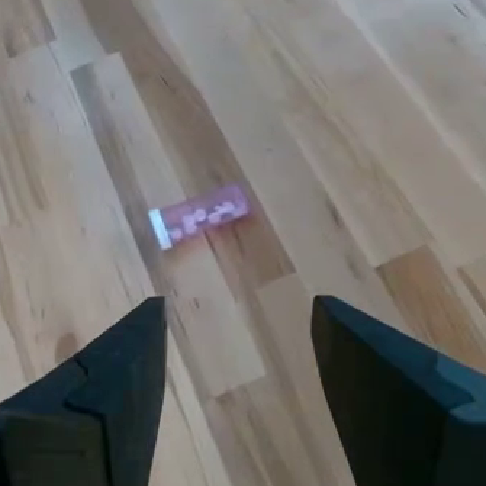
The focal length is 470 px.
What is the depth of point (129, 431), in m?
0.072
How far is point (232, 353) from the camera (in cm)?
28.3
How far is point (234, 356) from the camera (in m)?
0.283
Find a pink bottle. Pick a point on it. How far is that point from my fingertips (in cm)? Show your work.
Where the fingertips would meet: pixel (247, 314), depth ≈ 10.9 cm
Pink bottle: pixel (182, 219), depth ≈ 31.4 cm
Ahead = object depth − fingertip depth = 31.4 − 10.9 = 20.5 cm
Right of the fingertips ≈ -2.4 cm
Down from the fingertips ≈ -2.8 cm
Straight-line distance = √(ahead² + right² + down²) = √(20.5² + (-2.4)² + (-2.8)²) = 20.8 cm
